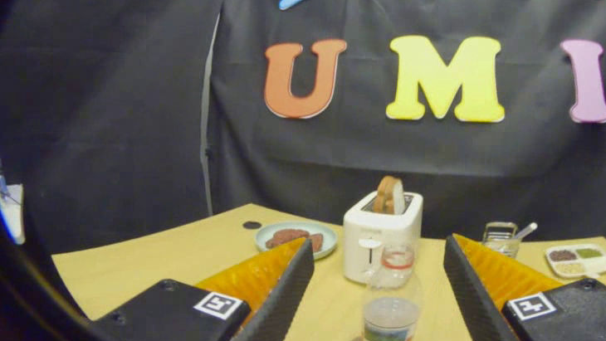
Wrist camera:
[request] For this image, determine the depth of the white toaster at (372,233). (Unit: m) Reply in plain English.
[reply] Close to 0.445m.
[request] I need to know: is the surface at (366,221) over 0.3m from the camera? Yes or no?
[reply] Yes.
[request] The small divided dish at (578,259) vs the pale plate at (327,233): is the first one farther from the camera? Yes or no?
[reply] No.
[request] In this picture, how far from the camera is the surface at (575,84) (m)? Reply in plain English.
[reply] Estimated at 0.418m.
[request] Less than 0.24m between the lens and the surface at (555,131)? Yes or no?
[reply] No.
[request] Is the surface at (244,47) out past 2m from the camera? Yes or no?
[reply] No.
